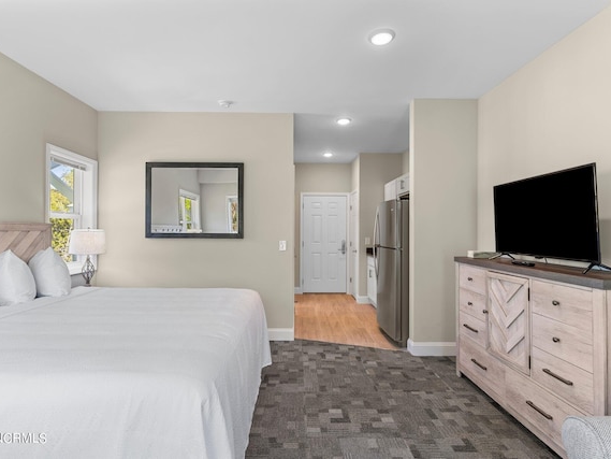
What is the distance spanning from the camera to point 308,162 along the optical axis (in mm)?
7068

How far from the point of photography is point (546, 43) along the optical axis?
265cm

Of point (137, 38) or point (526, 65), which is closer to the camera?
point (137, 38)

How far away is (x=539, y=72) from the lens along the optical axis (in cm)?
284

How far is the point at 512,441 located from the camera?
87.7 inches

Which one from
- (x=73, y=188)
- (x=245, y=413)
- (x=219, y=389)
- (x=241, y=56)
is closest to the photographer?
(x=219, y=389)

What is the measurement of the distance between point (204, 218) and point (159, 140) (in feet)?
3.37

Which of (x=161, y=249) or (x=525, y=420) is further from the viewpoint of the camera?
(x=161, y=249)

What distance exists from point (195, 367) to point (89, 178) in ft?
11.2

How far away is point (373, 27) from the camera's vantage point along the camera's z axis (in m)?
2.37

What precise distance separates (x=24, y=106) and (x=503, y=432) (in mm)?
4287

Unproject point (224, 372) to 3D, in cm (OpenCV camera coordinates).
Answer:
(-34, 60, 150)

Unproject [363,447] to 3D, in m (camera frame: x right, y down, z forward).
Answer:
(0.34, 1.28, 2.12)

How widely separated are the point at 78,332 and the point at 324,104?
10.0ft

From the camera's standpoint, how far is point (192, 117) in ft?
13.3

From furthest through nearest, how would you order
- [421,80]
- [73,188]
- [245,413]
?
[73,188], [421,80], [245,413]

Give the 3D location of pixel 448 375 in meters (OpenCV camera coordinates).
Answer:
(1.27, 1.30, 3.25)

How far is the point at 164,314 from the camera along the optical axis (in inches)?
84.7

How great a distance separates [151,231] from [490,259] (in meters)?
3.39

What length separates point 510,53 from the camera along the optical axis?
278 centimetres

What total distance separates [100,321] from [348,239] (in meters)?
5.58

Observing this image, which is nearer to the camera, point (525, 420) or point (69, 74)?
point (525, 420)

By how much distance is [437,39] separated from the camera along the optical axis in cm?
253
